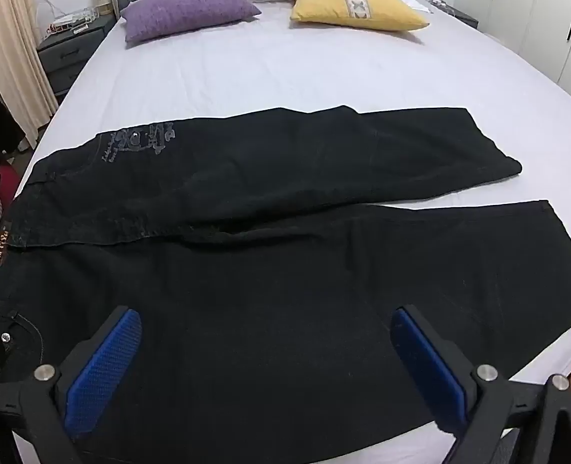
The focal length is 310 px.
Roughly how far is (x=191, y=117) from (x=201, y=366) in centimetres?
37.5

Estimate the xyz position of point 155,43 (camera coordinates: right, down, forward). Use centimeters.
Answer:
(-36.2, -53.1, 70.4)

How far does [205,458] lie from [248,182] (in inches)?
10.73

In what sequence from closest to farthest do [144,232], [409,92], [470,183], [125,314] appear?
[125,314], [144,232], [470,183], [409,92]

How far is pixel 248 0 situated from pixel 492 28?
2046mm

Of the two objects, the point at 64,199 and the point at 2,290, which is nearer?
the point at 2,290

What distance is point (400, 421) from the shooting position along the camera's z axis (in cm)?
19.9

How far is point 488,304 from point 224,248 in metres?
0.27

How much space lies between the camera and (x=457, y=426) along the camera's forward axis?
0.202ft

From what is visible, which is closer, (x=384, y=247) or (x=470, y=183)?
(x=384, y=247)

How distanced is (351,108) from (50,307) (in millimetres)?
480

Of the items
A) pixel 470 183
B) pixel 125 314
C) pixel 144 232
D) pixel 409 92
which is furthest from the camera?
pixel 409 92

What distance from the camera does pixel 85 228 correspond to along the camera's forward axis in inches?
11.84

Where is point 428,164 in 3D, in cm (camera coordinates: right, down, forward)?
(19.1, -8.8, 37.7)

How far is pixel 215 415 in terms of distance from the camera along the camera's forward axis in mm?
202

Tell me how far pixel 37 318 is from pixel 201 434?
0.20 m

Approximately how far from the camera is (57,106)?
139.8cm

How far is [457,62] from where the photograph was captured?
0.69 metres

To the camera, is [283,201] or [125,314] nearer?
[125,314]

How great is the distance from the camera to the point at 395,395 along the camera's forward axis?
212mm

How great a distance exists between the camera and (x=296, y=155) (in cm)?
37.5

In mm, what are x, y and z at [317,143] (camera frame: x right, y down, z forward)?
(42, -114, 393)

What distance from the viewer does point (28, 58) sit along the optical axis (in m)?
1.04
